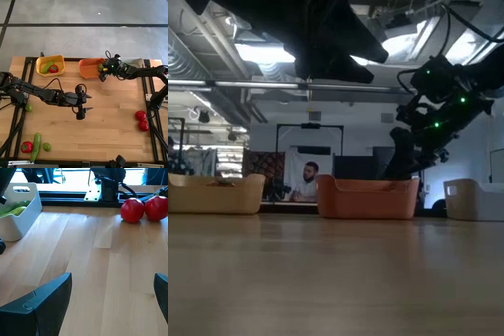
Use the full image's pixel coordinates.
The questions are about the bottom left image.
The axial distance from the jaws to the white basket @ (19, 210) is 0.336 meters.
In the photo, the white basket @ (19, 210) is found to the left of the gripper.
